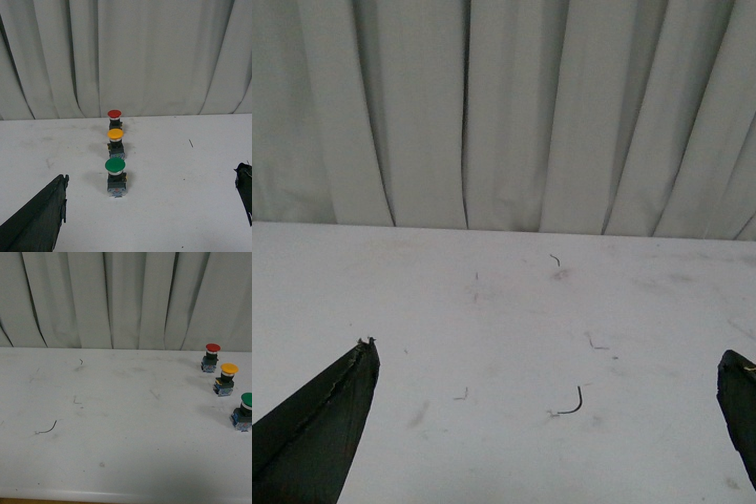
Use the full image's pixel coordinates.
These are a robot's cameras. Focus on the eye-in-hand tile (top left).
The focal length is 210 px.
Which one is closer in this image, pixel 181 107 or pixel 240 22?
pixel 240 22

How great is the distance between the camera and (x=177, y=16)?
52.6 cm

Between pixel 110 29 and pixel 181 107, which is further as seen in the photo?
pixel 181 107

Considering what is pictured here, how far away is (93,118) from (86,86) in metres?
0.122

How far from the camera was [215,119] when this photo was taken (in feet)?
2.206

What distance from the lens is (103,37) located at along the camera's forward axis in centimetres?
54.7

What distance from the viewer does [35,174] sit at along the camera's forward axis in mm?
479

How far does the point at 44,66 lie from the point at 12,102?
17.4 centimetres

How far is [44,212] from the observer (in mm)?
77

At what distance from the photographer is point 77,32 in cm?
53.5

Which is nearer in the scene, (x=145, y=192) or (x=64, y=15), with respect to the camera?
(x=145, y=192)

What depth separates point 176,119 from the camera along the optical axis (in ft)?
2.230

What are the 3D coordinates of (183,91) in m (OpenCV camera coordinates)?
(0.177, -0.107, 0.643)

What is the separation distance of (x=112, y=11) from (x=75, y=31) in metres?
0.104

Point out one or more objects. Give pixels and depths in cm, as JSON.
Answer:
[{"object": "yellow button", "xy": [116, 143], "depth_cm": 48.4}]

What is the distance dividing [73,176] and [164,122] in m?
0.334

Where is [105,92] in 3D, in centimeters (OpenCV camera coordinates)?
(-6.2, -10.2, 64.4)

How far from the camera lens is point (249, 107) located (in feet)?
2.222
